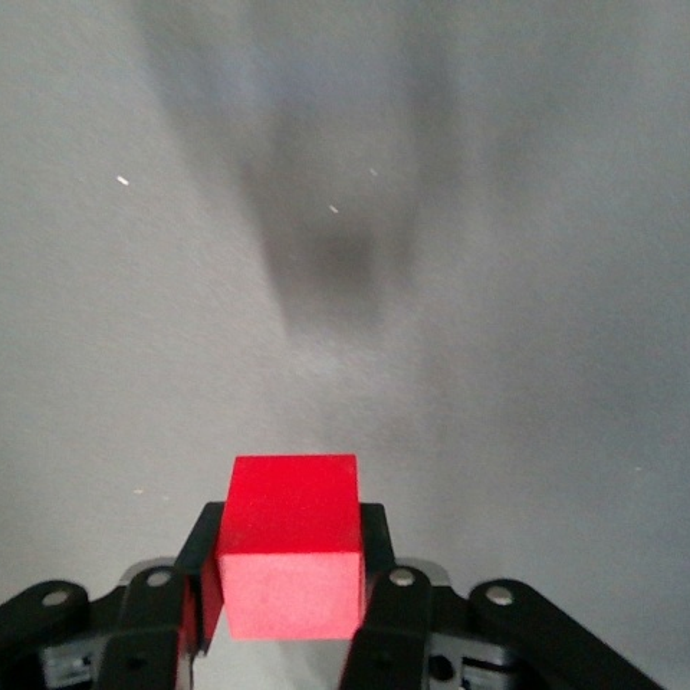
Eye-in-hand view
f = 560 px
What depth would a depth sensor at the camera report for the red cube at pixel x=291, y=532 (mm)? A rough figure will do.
134 millimetres
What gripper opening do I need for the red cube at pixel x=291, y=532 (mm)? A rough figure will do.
34 millimetres
